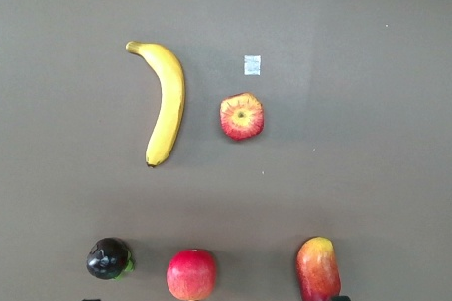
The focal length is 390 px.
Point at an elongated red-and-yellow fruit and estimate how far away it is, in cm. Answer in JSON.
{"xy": [317, 270], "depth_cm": 58.6}
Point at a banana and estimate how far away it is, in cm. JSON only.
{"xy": [159, 57], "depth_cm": 56.2}
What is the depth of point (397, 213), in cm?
62.2
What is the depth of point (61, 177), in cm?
61.0
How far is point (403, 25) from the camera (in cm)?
58.9
